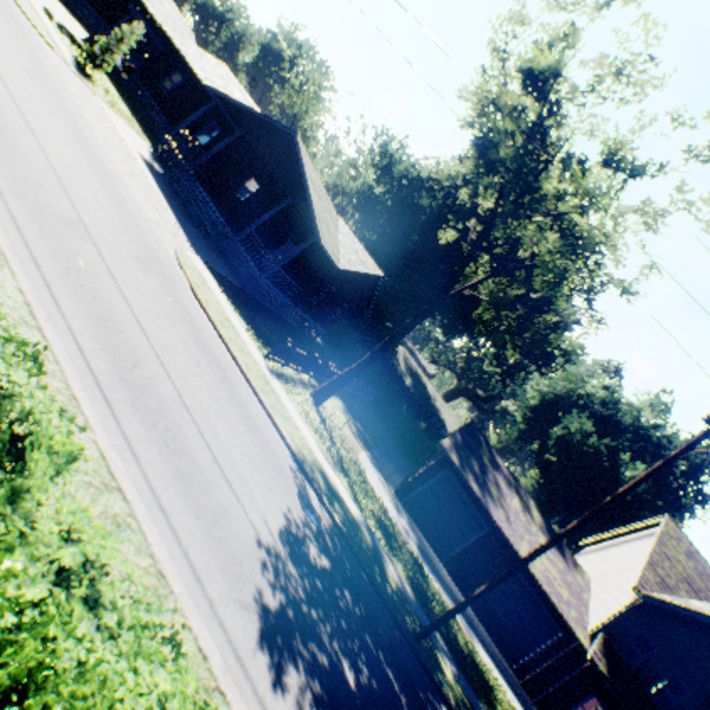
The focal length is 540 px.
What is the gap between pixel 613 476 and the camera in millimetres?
55164

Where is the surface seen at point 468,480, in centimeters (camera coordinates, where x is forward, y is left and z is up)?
(2707, -551, -596)

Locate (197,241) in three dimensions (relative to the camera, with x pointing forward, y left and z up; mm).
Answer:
(23510, 7032, 5142)

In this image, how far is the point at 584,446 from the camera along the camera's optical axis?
188 feet

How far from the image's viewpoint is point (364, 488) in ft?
72.4

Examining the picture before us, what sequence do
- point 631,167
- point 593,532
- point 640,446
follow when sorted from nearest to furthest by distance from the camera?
point 631,167
point 593,532
point 640,446

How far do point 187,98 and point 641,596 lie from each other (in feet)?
124

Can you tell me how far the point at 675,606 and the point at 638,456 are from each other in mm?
41031

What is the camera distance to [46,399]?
156 inches

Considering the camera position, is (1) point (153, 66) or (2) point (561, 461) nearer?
(1) point (153, 66)

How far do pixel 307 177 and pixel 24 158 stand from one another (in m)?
16.0

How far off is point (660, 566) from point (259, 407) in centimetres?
2331

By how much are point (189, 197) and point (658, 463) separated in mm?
22291

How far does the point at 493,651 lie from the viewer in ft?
84.2

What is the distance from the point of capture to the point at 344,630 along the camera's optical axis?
37.9ft

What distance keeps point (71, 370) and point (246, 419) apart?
6.43 meters

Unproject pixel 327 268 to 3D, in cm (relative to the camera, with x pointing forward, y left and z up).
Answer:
(3092, 163, 515)

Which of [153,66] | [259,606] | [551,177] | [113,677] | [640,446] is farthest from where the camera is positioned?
[640,446]

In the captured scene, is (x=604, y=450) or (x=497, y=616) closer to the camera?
(x=497, y=616)

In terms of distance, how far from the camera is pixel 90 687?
303 cm

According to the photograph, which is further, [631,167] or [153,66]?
[153,66]

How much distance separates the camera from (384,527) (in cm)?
2072

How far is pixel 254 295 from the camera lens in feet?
90.8
